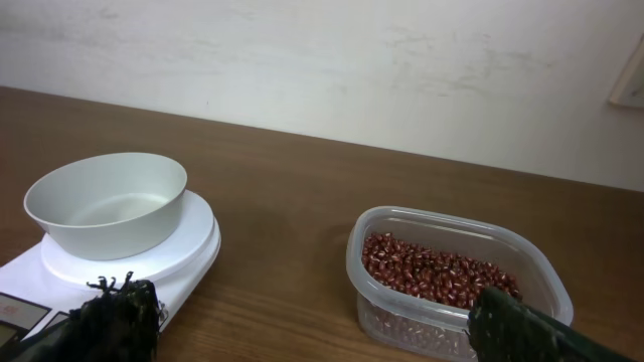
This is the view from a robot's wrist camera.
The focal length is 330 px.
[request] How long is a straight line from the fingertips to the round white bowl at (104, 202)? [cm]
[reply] 31.4 cm.
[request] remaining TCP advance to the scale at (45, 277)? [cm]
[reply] 13.4 cm.
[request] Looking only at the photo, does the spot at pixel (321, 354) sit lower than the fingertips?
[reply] Yes.
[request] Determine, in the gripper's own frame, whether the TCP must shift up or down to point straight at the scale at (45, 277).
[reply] Down.
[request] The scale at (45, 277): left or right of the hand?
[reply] Left.
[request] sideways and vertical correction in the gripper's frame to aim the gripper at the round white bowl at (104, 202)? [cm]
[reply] 21.6 cm to the left, 8.3 cm down.
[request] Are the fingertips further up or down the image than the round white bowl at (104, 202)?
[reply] Down.
